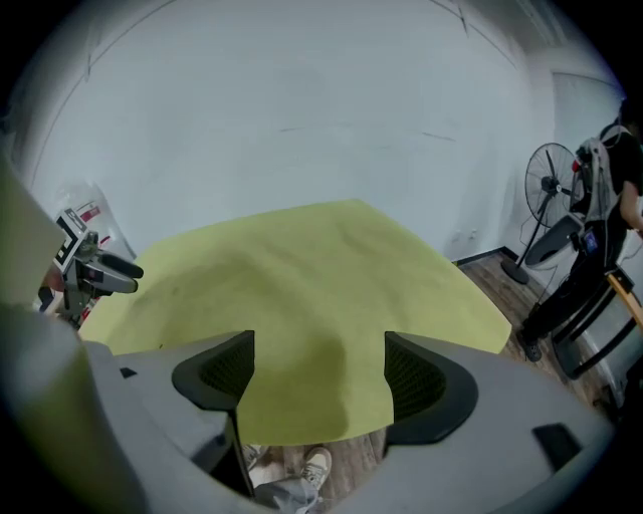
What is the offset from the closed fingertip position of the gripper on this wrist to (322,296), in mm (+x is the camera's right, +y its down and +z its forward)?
(8, -2, 88)

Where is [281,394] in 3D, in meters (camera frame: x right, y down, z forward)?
(-0.035, 0.120, 0.105)

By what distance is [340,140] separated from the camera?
56.4 centimetres

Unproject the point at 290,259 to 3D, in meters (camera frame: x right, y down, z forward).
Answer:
(-0.055, 0.003, 0.273)

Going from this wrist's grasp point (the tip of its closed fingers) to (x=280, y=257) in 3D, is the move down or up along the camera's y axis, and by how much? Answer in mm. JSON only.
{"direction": "up", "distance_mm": 54}

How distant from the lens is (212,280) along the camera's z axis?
24.6 centimetres

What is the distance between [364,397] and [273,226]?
416 mm

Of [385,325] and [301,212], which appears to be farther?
[301,212]

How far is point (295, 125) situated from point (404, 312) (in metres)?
0.734

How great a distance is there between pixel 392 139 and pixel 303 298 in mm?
812

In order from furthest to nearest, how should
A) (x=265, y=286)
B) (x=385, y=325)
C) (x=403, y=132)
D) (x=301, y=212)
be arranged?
(x=403, y=132) → (x=301, y=212) → (x=265, y=286) → (x=385, y=325)

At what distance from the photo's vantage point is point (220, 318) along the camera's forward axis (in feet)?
0.580

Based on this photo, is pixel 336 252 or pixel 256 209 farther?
pixel 256 209

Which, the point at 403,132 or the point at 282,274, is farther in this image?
the point at 403,132

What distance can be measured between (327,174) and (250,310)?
65.4cm

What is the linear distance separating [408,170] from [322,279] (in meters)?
0.807

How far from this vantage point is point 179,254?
36.9 centimetres

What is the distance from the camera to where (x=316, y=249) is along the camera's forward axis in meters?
0.288

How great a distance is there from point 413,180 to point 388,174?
0.167 metres

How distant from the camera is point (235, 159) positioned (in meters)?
0.541

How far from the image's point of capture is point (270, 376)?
0.118m

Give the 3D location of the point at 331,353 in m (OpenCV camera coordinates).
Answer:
(0.010, 0.094, 0.133)

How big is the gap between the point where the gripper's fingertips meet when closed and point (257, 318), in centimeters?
10.3

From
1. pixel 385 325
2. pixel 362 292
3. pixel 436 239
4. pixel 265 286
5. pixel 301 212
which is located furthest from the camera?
pixel 436 239

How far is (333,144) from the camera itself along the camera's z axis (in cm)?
57.1

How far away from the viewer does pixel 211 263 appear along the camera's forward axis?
0.295 m

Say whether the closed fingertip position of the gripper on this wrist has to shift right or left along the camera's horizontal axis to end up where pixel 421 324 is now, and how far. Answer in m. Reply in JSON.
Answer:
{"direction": "right", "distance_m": 0.115}
